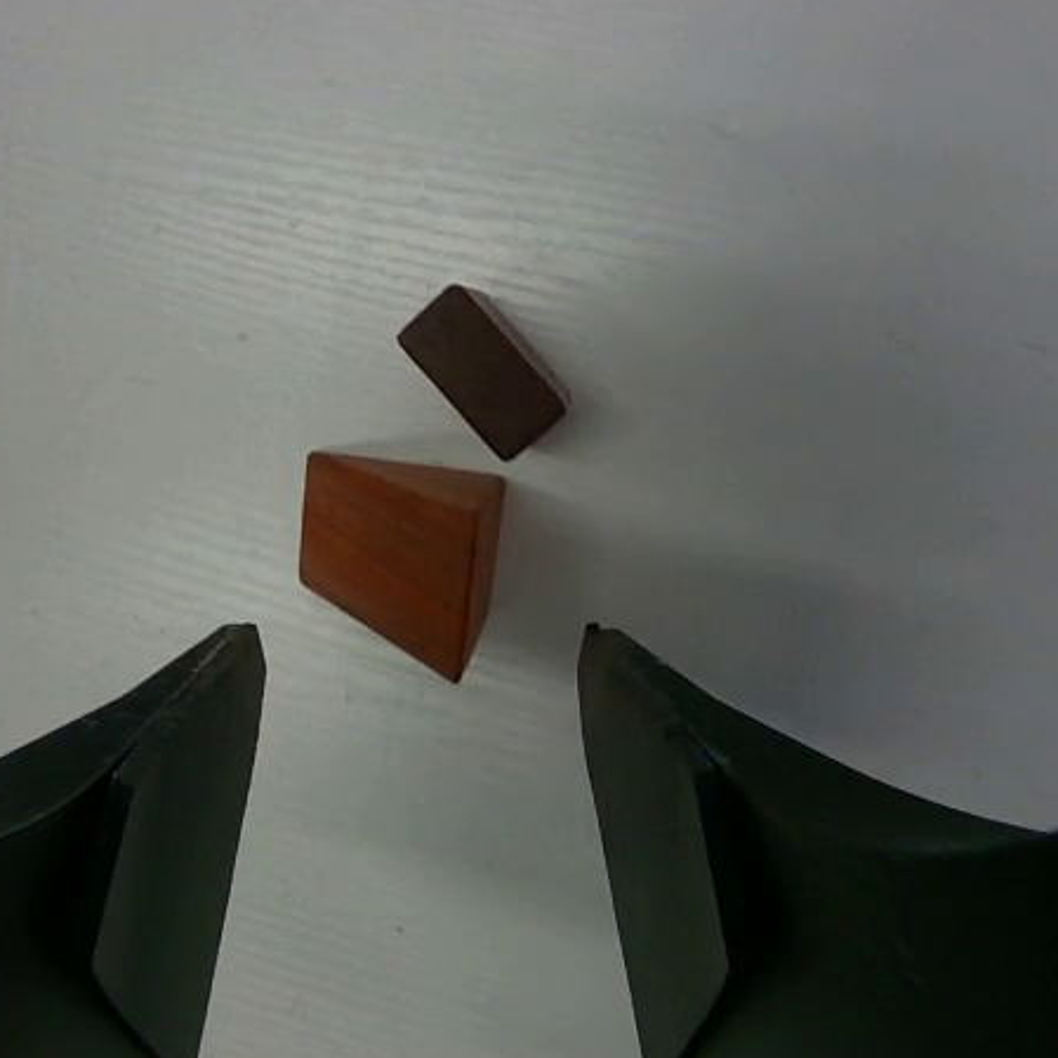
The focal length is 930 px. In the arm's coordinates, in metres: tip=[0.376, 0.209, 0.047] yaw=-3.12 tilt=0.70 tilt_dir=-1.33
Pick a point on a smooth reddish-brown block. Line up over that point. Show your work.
Smooth reddish-brown block: pixel (401, 533)
Going straight down, the gripper lands at: (429, 626)
Error right in the picture ≈ -0.007 m
Error up in the picture ≈ 0.015 m
Picture right, in the arm's axes = (cos(yaw), sin(yaw)) = (cos(-3.12), sin(-3.12)) = (-1.000, -0.022)
Picture up, in the arm's axes = (-sin(yaw), cos(yaw)) = (0.022, -1.000)
Move = error right × picture right + error up × picture up = -0.007 × (-1.000, -0.022) + 0.015 × (0.022, -1.000) = (0.007, -0.015) m
Goal = tip + move = (0.376, 0.209) + (0.007, -0.015) = (0.383, 0.194) m
Distance to move = √(0.007² + (-0.015)²) = 0.017 m
Lined up before moving (within 0.02 m)? 0.017 < 0.02, so yes
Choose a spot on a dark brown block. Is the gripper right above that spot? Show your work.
Dark brown block: pixel (463, 342)
Going straight down, the gripper lands at: (429, 626)
Error right in the picture ≈ 0.005 m
Error up in the picture ≈ 0.048 m
Picture right, in the arm's axes = (cos(yaw), sin(yaw)) = (cos(-3.12), sin(-3.12)) = (-1.000, -0.022)
Picture up, in the arm's axes = (-sin(yaw), cos(yaw)) = (0.022, -1.000)
Move = error right × picture right + error up × picture up = 0.005 × (-1.000, -0.022) + 0.048 × (0.022, -1.000) = (-0.004, -0.048) m
Goal = tip + move = (0.376, 0.209) + (-0.004, -0.048) = (0.372, 0.161) m
Distance to move = √((-0.004)² + (-0.048)²) = 0.048 m
Lined up (within 0.02 m)? 0.048 ≥ 0.02, so no
